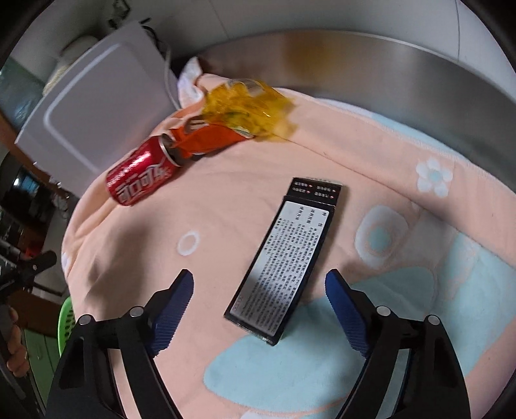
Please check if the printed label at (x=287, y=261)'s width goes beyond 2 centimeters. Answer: yes
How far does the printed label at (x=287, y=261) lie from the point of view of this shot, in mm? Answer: About 136 millimeters from the camera.
